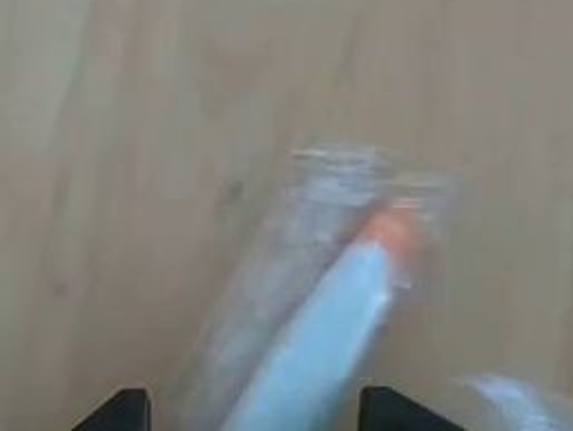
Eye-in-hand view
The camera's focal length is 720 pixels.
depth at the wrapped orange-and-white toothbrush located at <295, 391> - 11.2 centimetres
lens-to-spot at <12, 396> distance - 10.8 centimetres
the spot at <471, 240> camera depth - 12.9 centimetres
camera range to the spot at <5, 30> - 11.8 centimetres
